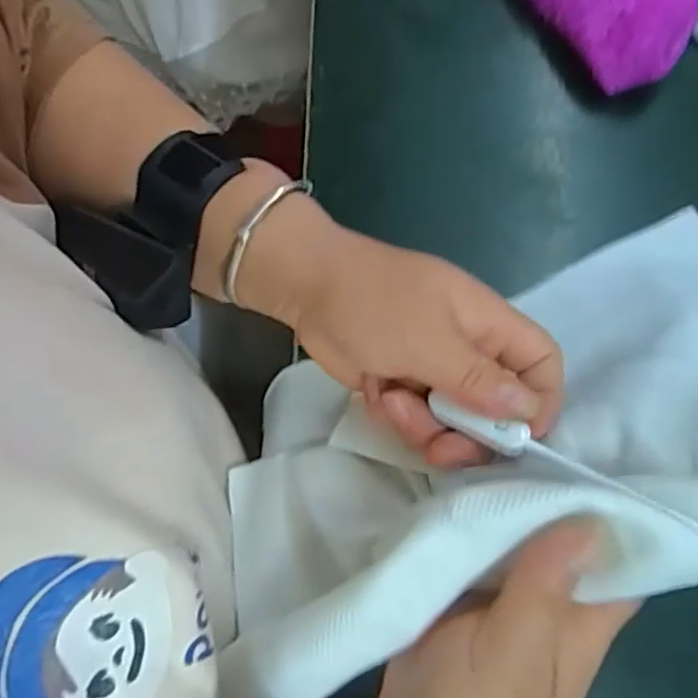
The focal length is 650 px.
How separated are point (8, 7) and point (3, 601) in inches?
9.23

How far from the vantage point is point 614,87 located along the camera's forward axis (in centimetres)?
36.7

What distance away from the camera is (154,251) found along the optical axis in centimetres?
26.6

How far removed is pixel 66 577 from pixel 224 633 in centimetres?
12.0

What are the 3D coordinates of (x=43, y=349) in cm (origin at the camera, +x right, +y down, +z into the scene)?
(-9.6, 0.0, 20.5)

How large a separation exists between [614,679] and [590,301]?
0.18 meters

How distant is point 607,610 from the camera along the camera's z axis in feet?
0.75

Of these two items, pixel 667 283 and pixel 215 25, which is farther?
pixel 215 25

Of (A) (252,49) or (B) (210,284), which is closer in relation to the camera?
(B) (210,284)

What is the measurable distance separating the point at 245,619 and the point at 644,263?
264 mm

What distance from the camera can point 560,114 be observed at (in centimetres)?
37.8

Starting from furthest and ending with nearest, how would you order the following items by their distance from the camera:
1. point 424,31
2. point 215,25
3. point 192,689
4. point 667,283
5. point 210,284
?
point 215,25 → point 424,31 → point 667,283 → point 210,284 → point 192,689

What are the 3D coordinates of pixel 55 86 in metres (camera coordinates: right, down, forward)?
(-0.127, -0.114, 0.281)

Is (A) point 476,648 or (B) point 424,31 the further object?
(B) point 424,31

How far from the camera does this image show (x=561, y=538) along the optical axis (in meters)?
0.22

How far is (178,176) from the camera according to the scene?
0.27m

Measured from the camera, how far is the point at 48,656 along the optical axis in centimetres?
20.6

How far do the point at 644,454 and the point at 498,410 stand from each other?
0.182 feet

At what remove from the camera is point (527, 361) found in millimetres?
262

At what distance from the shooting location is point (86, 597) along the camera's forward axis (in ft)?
0.69

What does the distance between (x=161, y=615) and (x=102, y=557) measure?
3.7 centimetres

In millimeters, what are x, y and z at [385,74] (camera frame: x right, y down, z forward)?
(22, -170, 399)

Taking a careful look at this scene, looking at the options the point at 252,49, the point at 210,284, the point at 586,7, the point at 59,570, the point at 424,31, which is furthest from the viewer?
the point at 252,49
